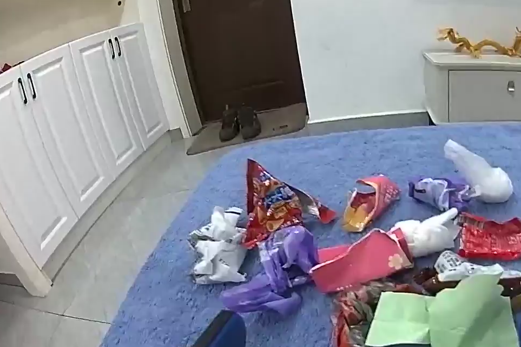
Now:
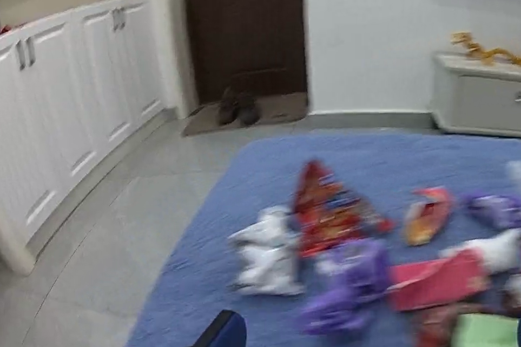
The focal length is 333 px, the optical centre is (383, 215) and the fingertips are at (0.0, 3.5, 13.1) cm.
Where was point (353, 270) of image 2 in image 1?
[276, 255]
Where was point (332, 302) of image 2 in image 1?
[259, 285]
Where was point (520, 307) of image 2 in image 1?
[439, 283]
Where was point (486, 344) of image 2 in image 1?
[405, 322]
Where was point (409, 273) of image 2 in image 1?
[331, 256]
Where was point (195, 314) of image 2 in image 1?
[160, 304]
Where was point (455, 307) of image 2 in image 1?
[371, 286]
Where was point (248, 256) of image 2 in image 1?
[199, 250]
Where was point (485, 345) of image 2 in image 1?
[403, 323]
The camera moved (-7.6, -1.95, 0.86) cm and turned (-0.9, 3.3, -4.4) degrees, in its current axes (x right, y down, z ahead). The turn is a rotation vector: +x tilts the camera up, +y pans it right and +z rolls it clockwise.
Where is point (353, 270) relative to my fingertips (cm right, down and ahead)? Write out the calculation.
Match in image 1: (276, 255)
Lens distortion: small
Without the rotation = (276, 255) rotated by (0.9, -3.3, 4.4) degrees = (252, 241)
Disparity in x = 252 − 353 = -101 px
Pixels from centre = 252 − 383 = -131 px
Depth = (focal length × move right − pixels from centre × move ahead) ÷ disparity = (333 × (-7.6) − (-131) × 0.86) ÷ (-101) = (-2530.8 − (-112.66)) ÷ (-101) = -2418.14 ÷ (-101) = 23.9 cm
Right of the camera = (x − centre x) × depth ÷ focal length = (353 − 383) × 23.9 ÷ 333 = -2.2 cm
Down from the camera = (y − centre y) × depth ÷ focal length = (270 − 215) × 23.9 ÷ 333 = 3.9 cm
Offset = (right, down, depth) − fingertips = (-2.2, 3.9, 23.9) − (0.0, 3.5, 13.1) = (-2.2, 0.4, 10.8) cm
If I closed now, would that point be between the fingertips? no
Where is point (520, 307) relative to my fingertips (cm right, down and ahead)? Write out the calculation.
Match in image 1: (439, 283)
Lens distortion: too large to triangulate
Estimated depth ≈ 21.6 cm
Right of the camera ≈ 9.7 cm
Down from the camera ≈ 6.6 cm
Offset = (right, down, depth) − fingertips = (9.7, 6.6, 21.6) − (0.0, 3.5, 13.1) = (9.7, 3.1, 8.5) cm
If I closed now, would that point be between the fingertips? no
